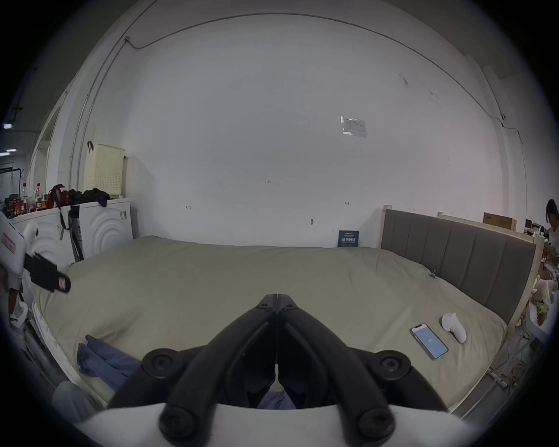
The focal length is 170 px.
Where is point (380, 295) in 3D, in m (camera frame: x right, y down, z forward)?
(0.386, 0.274, 0.520)

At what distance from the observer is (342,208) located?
3.956ft

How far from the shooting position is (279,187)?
1.18m

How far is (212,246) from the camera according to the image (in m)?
1.07

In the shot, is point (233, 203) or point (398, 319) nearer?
point (398, 319)

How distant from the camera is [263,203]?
119.6 centimetres

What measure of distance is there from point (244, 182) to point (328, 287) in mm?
913

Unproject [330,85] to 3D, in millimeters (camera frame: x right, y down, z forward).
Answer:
(431, -1167, 1039)

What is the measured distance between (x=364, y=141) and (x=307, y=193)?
2.163 ft

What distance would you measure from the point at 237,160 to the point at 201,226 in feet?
1.90

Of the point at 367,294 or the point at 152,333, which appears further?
the point at 367,294

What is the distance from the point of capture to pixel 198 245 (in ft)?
3.56

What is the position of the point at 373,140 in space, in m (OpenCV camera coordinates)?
(0.780, -0.690, 1.120)

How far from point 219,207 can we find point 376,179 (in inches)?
49.85

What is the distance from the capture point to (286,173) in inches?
45.89

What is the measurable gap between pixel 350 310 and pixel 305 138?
1.14 meters

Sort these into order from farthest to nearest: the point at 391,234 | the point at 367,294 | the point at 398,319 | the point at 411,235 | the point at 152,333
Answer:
the point at 391,234 > the point at 411,235 > the point at 367,294 > the point at 398,319 > the point at 152,333

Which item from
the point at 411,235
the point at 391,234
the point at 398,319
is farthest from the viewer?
the point at 391,234

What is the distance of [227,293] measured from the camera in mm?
545

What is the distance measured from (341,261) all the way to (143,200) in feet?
5.51

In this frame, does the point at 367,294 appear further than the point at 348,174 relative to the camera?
No

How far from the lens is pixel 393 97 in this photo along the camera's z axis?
1.03 m

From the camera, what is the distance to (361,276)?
0.69m
